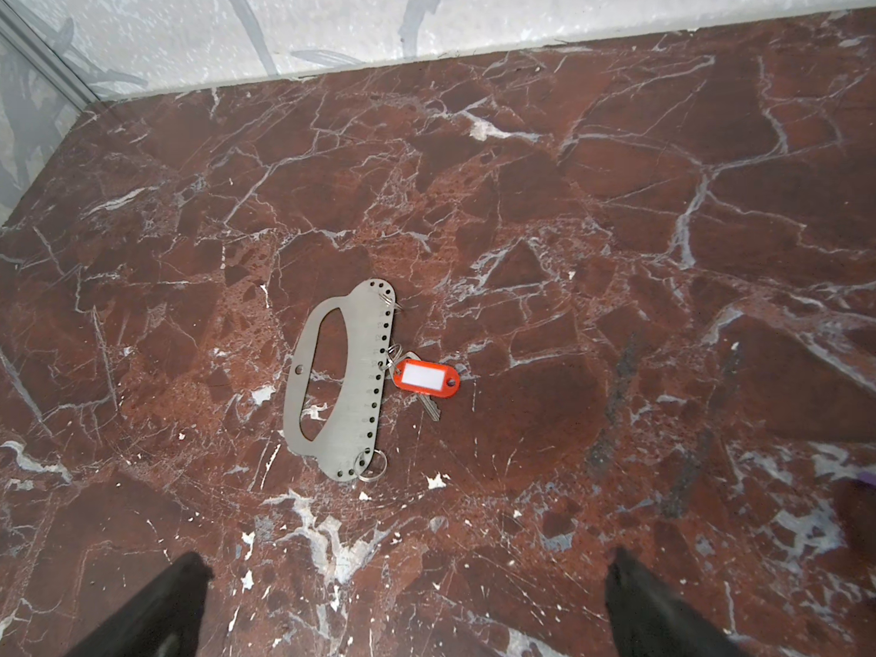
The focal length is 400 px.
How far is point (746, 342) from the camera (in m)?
0.24
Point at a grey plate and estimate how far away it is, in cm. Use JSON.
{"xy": [360, 390], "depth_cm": 29.7}
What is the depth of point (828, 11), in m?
0.31
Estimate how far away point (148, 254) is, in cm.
44.3
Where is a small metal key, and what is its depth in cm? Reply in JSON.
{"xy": [428, 409], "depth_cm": 27.8}
